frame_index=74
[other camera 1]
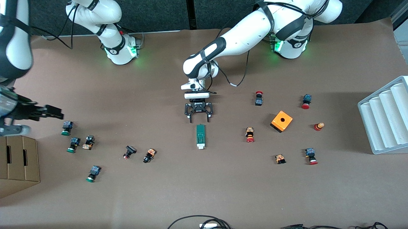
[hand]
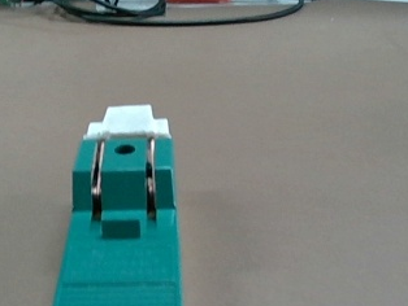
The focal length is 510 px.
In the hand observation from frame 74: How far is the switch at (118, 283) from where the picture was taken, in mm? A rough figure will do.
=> approximately 168 millimetres
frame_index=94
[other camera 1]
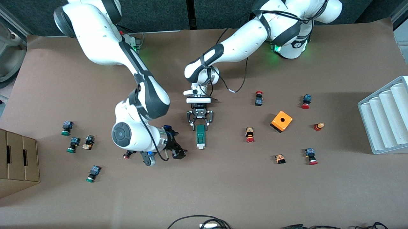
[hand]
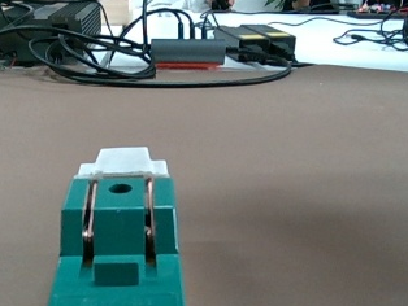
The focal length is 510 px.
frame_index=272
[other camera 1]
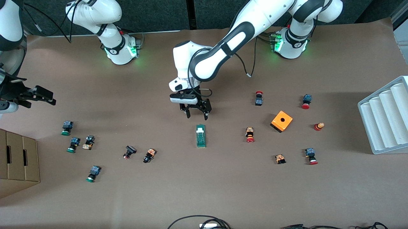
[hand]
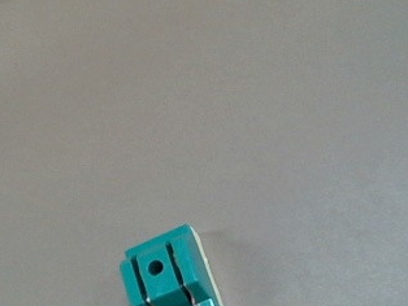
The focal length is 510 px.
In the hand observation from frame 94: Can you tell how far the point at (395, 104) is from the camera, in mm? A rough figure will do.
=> approximately 506 millimetres
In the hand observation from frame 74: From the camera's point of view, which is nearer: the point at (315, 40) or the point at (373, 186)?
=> the point at (373, 186)
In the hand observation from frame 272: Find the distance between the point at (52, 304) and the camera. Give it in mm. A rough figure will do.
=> approximately 327 millimetres
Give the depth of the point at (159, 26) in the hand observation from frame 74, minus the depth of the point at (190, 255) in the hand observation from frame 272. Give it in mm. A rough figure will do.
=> 271 millimetres
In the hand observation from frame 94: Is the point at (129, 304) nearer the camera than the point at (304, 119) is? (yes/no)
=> yes
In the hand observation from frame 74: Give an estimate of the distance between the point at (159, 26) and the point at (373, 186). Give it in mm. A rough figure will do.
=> approximately 330 millimetres
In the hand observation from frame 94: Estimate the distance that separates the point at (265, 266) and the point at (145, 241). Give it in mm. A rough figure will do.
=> approximately 76 millimetres
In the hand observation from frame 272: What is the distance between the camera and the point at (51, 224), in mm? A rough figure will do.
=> approximately 357 millimetres
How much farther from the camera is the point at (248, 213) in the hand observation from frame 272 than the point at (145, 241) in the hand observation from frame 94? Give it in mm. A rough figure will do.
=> 145 millimetres
